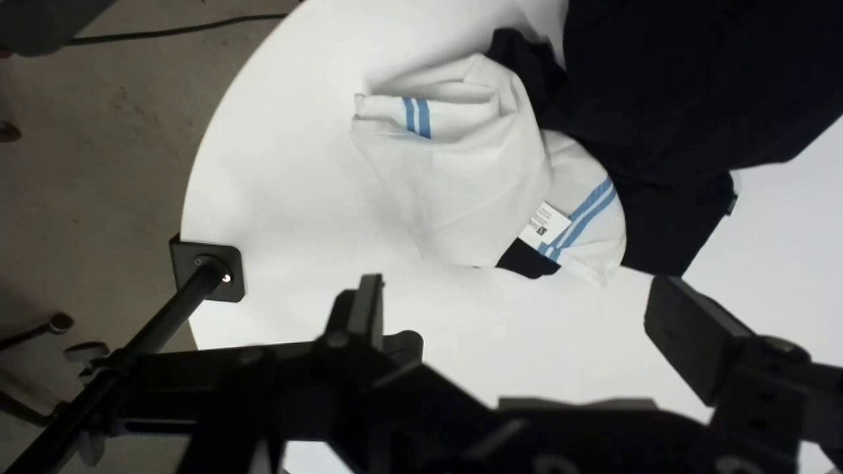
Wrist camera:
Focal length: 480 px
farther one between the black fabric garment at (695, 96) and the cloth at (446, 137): the cloth
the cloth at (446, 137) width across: 6.5in
